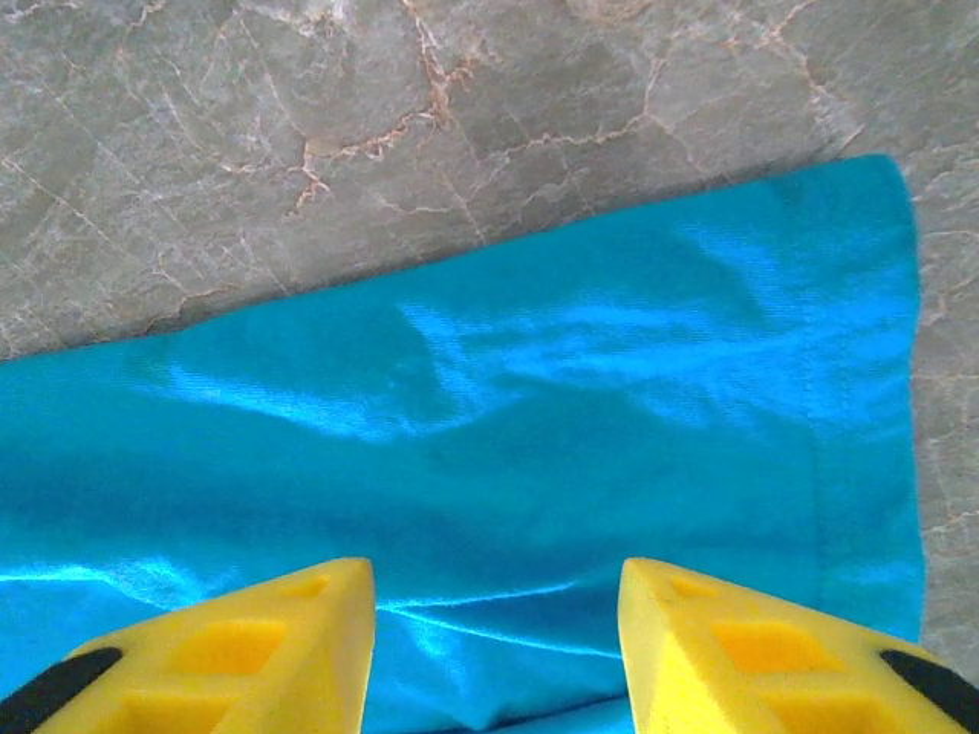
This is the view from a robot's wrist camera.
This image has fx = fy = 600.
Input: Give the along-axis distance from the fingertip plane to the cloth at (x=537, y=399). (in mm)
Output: 48 mm
